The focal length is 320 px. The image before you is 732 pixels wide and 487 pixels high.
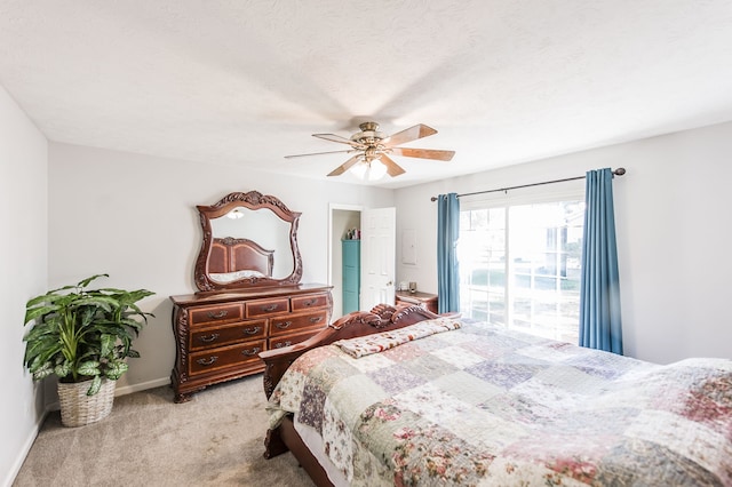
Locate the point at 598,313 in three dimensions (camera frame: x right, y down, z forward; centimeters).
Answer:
(214, 65, 294)

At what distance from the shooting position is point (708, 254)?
253cm

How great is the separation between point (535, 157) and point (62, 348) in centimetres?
461

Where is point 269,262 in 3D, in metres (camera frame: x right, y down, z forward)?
(-1.22, 0.24, 4.03)

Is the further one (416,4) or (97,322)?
(97,322)

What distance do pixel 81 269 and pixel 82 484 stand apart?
183 centimetres

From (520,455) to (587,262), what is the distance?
260 cm

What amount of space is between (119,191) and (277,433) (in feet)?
8.97

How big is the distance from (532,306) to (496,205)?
1264 millimetres

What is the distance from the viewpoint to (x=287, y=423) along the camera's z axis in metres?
2.13

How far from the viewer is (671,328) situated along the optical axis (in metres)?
2.70

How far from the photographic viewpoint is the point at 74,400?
2531mm

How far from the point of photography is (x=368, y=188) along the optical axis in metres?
5.05

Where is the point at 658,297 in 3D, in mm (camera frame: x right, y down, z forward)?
(2523, 469, 2762)

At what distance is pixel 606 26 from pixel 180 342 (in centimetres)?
370

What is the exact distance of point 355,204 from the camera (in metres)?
4.88

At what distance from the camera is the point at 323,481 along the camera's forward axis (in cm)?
177

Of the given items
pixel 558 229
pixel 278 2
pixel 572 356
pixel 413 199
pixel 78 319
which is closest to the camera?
pixel 278 2

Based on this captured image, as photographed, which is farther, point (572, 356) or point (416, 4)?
point (572, 356)

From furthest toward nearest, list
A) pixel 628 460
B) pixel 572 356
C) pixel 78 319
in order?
pixel 78 319 > pixel 572 356 > pixel 628 460

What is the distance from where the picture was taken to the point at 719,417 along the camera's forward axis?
111cm

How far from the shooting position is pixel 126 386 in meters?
3.14

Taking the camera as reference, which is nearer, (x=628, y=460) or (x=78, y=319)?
(x=628, y=460)
